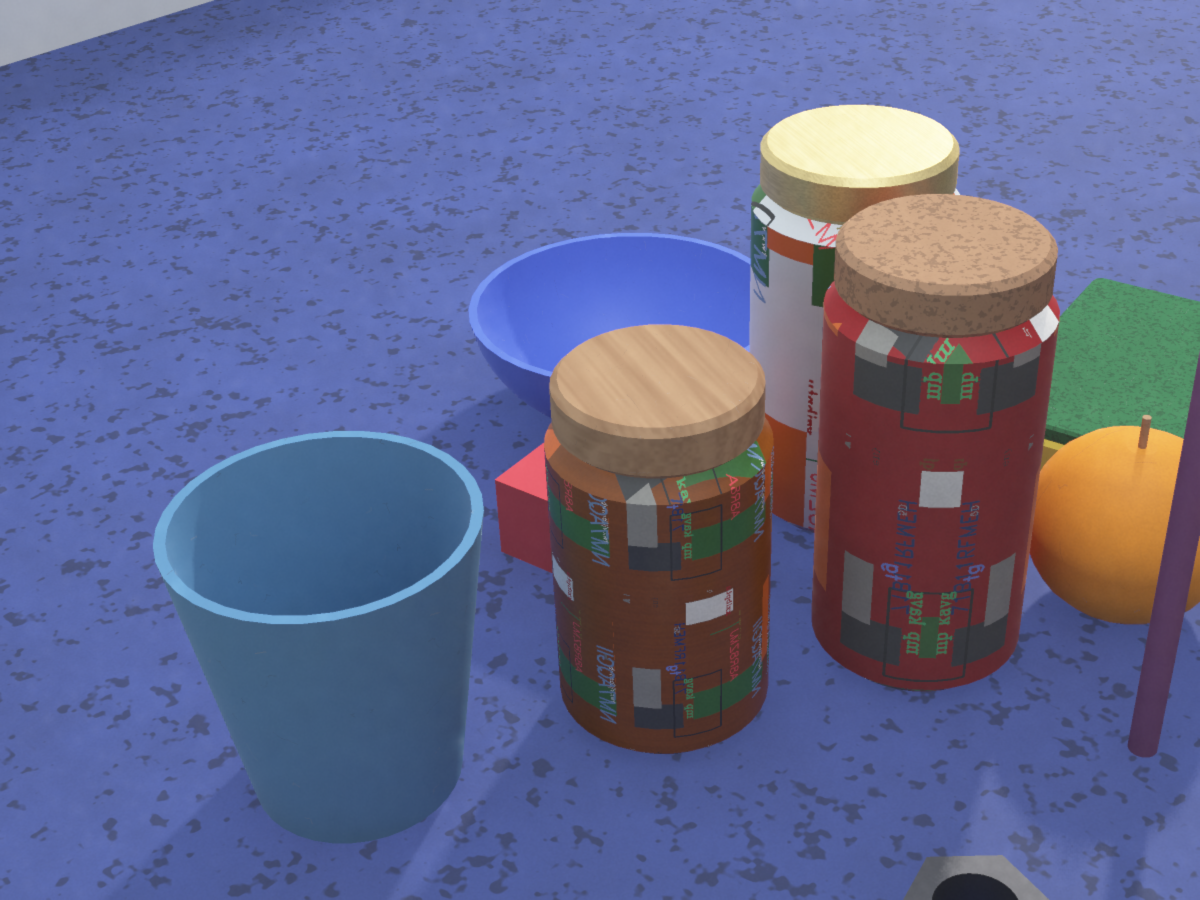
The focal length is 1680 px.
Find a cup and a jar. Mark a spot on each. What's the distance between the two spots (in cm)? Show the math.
Cup: pixel (348, 679), depth ≈ 40.3 cm
Jar: pixel (931, 437), depth ≈ 43.1 cm
Difference in the image plane ≈ 15.7 cm
Depth difference = 43.1 − 40.3 = 2.8 cm
Total distance = √(difference in the image plane² + depth difference²) = √(15.7² + 2.8²) = 15.9 cm
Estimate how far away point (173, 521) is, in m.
0.426
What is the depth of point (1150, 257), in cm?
70.6
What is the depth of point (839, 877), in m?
0.429
